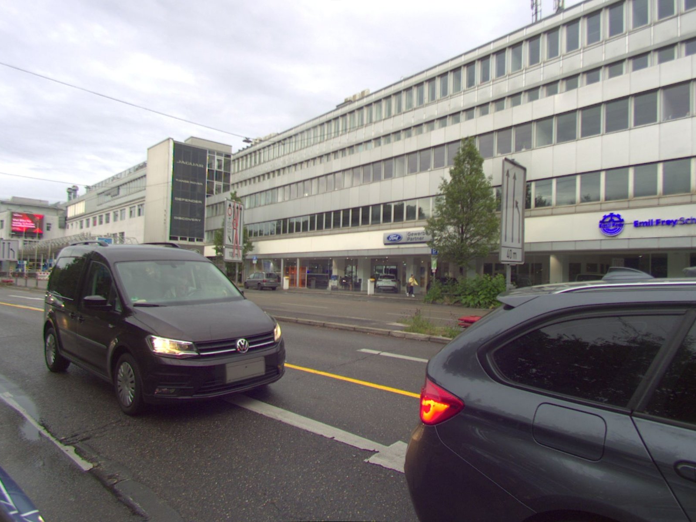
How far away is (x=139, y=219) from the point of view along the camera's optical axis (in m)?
65.9

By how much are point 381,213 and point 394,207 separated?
5.00 feet

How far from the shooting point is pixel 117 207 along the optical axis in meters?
72.7

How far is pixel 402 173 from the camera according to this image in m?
34.9

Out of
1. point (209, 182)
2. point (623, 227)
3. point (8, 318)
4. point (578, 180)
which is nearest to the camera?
point (8, 318)

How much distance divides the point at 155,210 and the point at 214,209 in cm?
858

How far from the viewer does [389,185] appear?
3422cm

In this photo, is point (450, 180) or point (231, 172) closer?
point (450, 180)

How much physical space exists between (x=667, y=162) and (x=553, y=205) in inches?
214

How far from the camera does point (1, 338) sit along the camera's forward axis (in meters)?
9.02

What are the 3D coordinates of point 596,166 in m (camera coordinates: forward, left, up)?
(23.06, -13.03, 4.80)

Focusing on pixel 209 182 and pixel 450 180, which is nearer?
pixel 450 180

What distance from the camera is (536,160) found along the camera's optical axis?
2554 centimetres

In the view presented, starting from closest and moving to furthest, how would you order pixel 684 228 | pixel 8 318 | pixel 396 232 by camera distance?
1. pixel 8 318
2. pixel 684 228
3. pixel 396 232

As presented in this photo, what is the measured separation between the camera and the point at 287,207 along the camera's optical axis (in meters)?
45.3

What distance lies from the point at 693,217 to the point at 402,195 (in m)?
17.8

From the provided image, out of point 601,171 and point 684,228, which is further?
point 601,171

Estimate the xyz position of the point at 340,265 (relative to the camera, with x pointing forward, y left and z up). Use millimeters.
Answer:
(44857, 784, -473)

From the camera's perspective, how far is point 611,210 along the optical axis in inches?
884

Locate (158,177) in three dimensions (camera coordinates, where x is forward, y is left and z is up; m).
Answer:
(60.28, 26.58, 11.41)

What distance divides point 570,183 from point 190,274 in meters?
25.4

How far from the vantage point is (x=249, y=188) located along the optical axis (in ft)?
170

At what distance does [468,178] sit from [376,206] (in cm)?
1427
